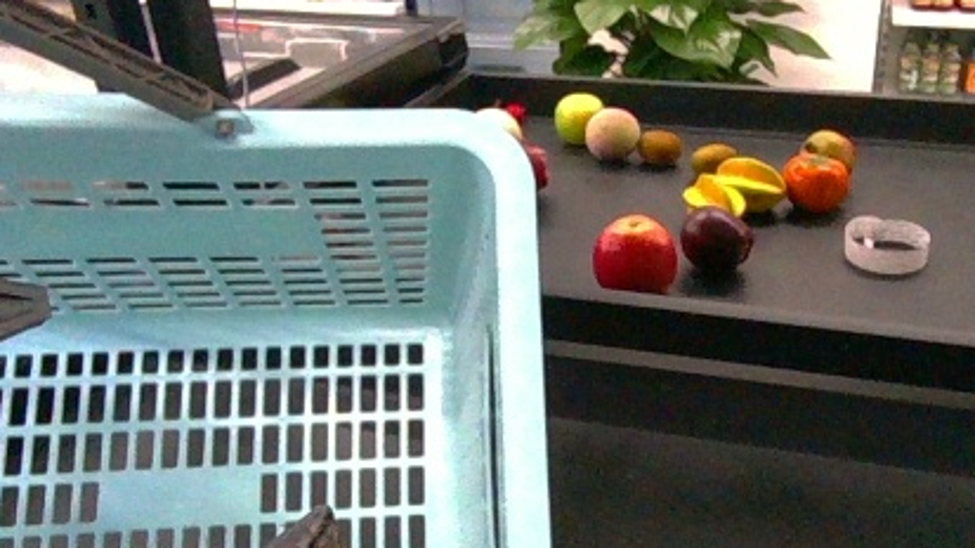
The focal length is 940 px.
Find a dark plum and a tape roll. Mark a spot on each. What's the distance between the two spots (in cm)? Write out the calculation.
Dark plum: pixel (718, 237), depth ≈ 109.2 cm
Tape roll: pixel (888, 242), depth ≈ 114.3 cm
Offset in the image plane ≈ 21.1 cm
Depth offset = 114.3 − 109.2 = 5.1 cm
Total distance = √(offset in the image plane² + depth offset²) = √(21.1² + 5.1²) = 21.7 cm
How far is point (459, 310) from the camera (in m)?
0.514
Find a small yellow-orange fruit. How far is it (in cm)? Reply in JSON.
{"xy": [832, 149], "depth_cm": 128.9}
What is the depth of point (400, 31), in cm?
157.9
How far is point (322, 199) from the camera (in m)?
0.408
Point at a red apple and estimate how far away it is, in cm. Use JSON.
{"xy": [636, 251], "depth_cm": 103.6}
